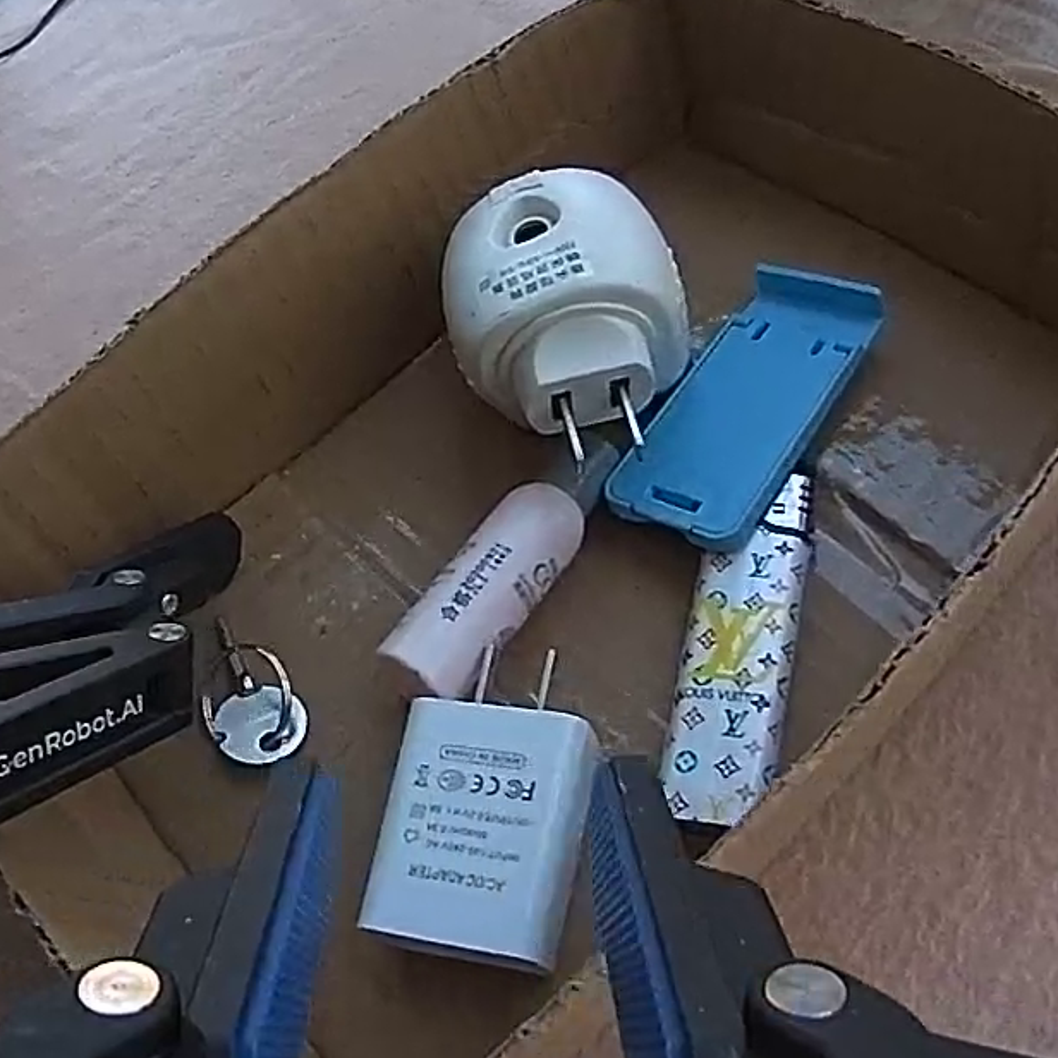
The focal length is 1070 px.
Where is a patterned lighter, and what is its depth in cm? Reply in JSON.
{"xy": [741, 662], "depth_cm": 20.3}
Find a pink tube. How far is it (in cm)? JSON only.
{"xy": [481, 591], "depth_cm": 21.6}
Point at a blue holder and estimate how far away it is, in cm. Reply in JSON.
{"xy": [746, 402], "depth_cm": 23.4}
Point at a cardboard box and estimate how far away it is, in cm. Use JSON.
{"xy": [972, 591], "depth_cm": 15.4}
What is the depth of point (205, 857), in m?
0.219
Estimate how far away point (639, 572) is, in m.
0.232
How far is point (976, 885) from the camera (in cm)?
18.2
